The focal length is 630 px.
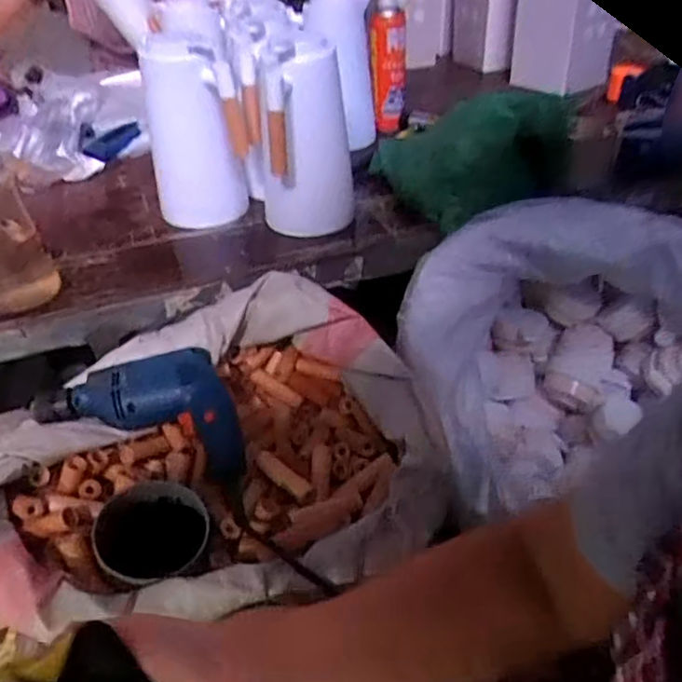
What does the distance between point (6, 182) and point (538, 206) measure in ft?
2.180

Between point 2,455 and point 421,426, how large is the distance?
0.429 meters

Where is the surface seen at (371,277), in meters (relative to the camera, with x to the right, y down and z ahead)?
(0.045, -0.094, 0.933)

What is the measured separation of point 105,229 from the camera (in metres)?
1.034

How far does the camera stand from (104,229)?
40.68 inches

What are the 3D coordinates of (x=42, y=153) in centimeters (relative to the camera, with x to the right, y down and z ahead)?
(-51.2, -32.2, 108.6)

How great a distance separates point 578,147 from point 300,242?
0.461 metres

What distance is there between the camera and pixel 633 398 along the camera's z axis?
0.857 m

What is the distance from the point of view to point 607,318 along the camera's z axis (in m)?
0.902

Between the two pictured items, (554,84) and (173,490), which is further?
(554,84)

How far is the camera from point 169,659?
35.2cm

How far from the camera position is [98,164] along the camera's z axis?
1152 millimetres

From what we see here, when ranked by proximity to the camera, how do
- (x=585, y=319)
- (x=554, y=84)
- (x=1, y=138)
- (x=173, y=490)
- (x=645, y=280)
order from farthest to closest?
(x=554, y=84) > (x=1, y=138) > (x=585, y=319) > (x=645, y=280) > (x=173, y=490)

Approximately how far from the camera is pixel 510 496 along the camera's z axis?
0.724 meters

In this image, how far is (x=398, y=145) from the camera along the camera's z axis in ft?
3.482

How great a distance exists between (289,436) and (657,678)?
1.774ft

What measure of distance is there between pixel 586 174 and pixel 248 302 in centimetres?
59.6

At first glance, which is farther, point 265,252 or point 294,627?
point 265,252

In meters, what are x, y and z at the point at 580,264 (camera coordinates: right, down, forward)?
(0.305, -0.098, 0.806)

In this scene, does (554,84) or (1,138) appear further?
(554,84)

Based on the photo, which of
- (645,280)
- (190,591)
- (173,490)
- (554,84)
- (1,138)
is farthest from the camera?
(554,84)

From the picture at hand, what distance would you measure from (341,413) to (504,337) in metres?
0.279

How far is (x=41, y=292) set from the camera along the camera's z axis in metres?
0.815
